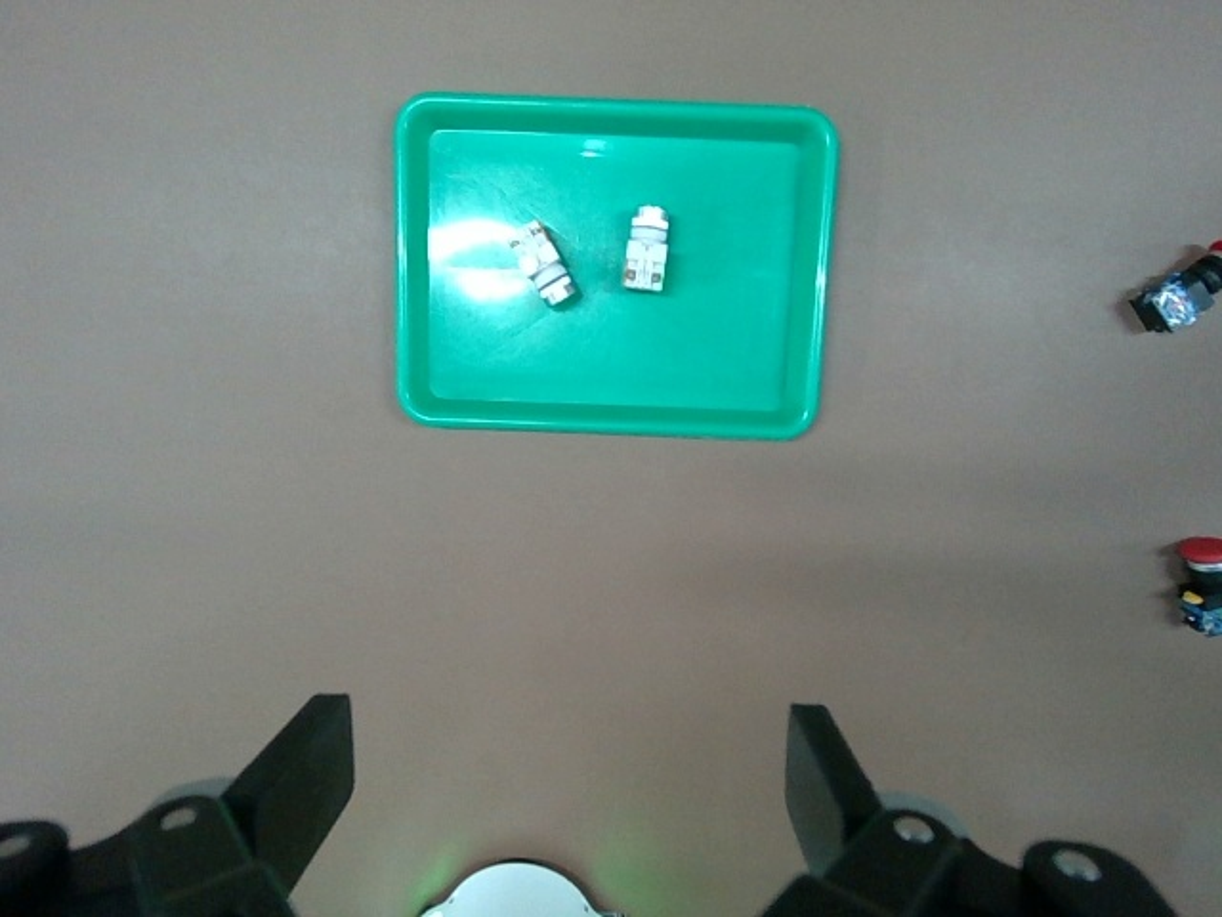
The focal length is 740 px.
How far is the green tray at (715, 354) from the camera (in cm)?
58.1
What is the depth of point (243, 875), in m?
0.086
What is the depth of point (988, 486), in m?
0.632
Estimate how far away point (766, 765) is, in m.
0.677
